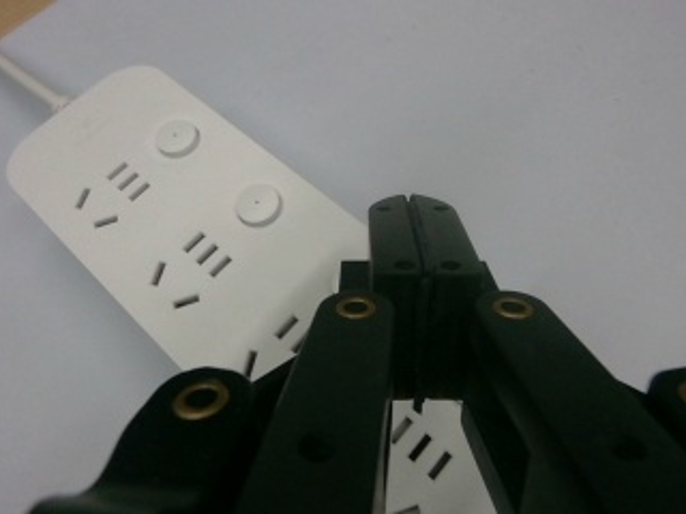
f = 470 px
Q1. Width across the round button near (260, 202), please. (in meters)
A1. 0.014m.

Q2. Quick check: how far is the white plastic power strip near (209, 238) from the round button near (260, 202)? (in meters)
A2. 0.020m.

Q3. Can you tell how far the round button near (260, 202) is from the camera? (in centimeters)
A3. 15.0cm.

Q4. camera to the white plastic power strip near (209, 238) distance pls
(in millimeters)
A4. 148mm.

